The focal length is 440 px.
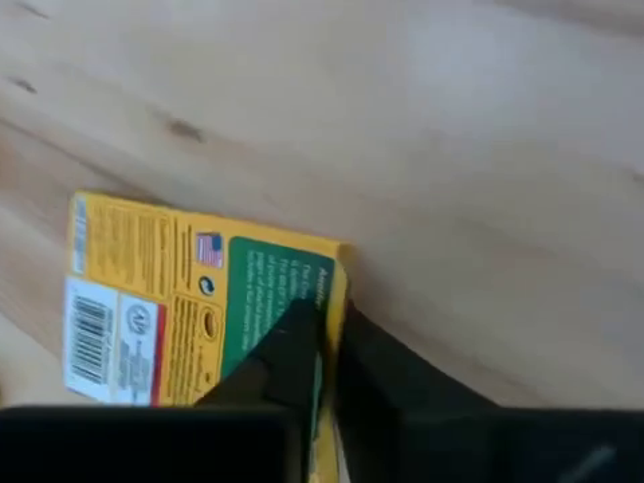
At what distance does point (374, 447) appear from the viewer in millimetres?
68

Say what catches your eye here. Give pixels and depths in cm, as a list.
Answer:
- flat yellow-orange packet [172, 315]: 12.8 cm

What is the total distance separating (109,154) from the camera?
0.14 meters

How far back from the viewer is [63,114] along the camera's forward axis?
147 mm

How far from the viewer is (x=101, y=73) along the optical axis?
139 mm

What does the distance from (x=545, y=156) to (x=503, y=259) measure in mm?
24

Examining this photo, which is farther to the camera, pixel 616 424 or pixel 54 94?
pixel 54 94

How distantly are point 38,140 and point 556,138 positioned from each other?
16.7 cm

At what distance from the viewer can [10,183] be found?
16.0 centimetres

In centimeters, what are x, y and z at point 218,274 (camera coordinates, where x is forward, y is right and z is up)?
(12.2, -3.0, -0.9)

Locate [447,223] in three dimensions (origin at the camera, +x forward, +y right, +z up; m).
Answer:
(0.108, 0.030, 0.004)

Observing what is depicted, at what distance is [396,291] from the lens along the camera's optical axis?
0.11 meters

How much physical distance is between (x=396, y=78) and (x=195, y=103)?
6.0 cm

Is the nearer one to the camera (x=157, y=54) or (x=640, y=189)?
(x=640, y=189)

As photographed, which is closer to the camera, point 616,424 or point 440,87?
point 616,424

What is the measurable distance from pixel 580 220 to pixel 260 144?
0.262ft

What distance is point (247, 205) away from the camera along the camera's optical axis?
0.413ft

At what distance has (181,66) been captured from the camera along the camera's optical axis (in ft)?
0.42
